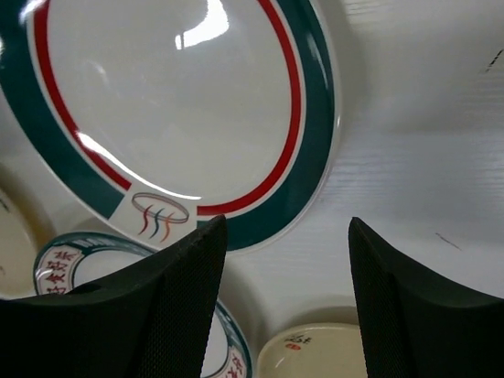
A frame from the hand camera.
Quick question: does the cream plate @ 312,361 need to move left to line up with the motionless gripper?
Yes.

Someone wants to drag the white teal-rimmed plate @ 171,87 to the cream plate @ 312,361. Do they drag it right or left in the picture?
right

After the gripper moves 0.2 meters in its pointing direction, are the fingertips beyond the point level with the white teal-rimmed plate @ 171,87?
Yes.

